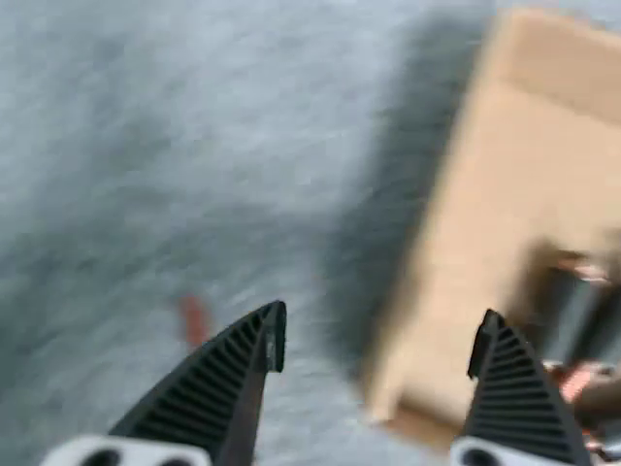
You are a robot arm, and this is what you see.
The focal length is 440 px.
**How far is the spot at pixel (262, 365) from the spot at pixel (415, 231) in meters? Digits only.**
0.101

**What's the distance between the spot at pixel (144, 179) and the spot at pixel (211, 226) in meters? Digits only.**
0.036

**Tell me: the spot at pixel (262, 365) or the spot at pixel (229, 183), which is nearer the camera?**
spot at pixel (262, 365)

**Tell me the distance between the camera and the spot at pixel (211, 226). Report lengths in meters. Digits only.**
0.187

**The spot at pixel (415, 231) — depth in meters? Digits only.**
0.187

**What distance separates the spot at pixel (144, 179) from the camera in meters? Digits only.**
0.190

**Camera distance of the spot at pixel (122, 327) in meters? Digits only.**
0.179

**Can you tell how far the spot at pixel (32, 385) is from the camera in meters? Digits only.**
0.175

